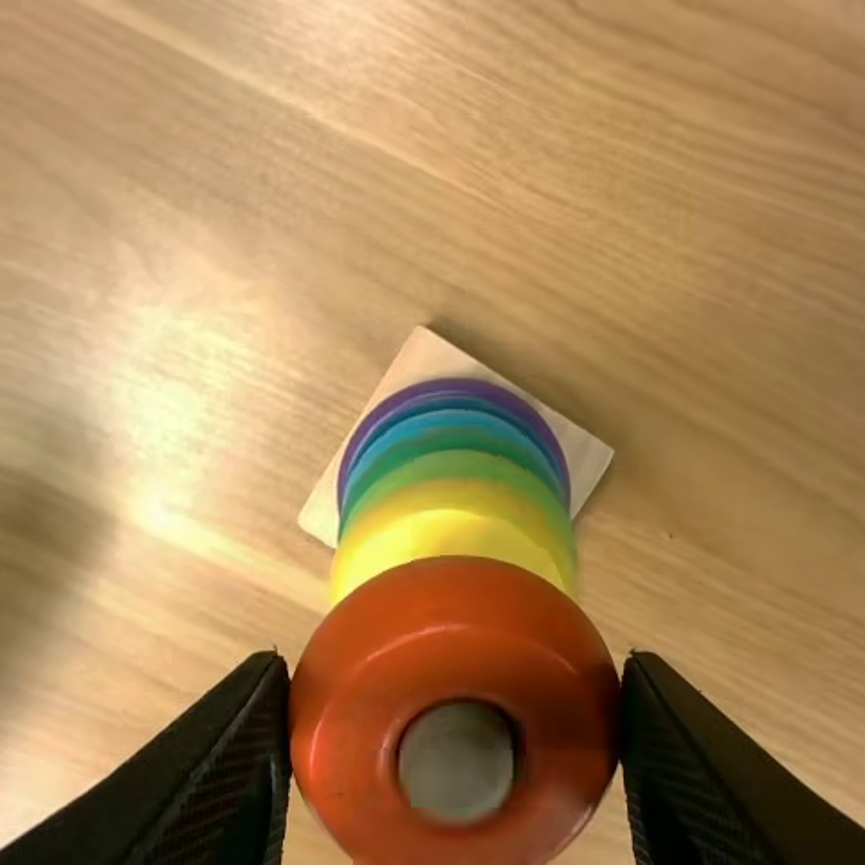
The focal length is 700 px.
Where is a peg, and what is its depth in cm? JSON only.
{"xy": [456, 764], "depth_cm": 8.3}
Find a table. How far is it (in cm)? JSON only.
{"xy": [792, 271], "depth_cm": 25.7}
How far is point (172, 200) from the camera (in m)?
0.252
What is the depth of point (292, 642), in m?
0.277
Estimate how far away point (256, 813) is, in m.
0.081
